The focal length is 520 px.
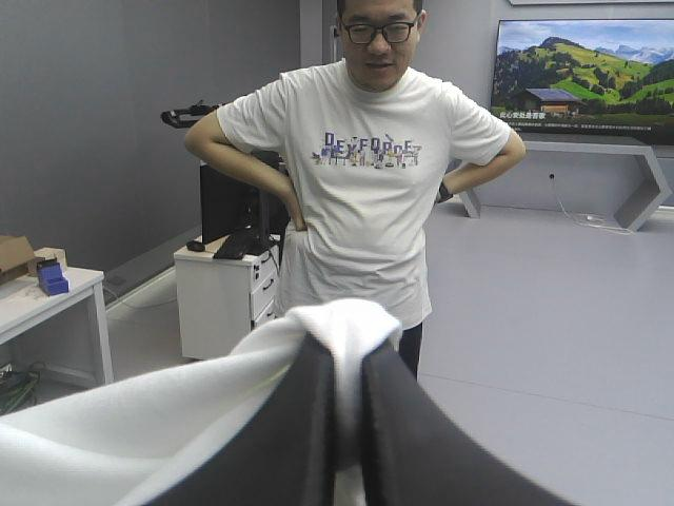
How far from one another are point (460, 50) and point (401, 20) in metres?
3.97

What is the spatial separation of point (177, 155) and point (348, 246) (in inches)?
96.79

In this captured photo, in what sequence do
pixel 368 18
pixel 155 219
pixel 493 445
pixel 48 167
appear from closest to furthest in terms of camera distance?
pixel 368 18 < pixel 493 445 < pixel 48 167 < pixel 155 219

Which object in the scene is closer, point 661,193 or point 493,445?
point 493,445

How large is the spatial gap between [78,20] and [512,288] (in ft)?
9.51

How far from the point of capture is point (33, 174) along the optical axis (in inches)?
94.54

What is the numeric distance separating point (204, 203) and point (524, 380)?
1646 millimetres

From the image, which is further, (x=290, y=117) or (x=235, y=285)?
(x=235, y=285)

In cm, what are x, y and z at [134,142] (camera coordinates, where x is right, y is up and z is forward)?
(-115.7, 49.1, 300.2)

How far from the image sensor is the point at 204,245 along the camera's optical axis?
7.487 ft

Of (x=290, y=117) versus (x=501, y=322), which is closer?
(x=290, y=117)

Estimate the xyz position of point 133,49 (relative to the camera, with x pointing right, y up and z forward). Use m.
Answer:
(-1.119, 0.989, 2.894)

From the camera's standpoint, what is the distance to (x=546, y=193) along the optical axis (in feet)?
16.59

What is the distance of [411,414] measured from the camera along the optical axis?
82mm

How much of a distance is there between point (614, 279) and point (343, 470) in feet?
13.04

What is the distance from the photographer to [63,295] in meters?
2.00

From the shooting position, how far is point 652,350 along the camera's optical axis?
8.845ft

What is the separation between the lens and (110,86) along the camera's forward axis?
2773 millimetres

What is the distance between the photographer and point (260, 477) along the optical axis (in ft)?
0.21

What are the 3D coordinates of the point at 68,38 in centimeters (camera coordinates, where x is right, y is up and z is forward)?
(-126.3, 89.8, 248.5)

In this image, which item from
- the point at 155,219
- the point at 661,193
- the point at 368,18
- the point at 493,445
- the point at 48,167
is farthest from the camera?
the point at 661,193

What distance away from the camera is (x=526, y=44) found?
4533mm

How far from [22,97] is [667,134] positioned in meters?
4.72
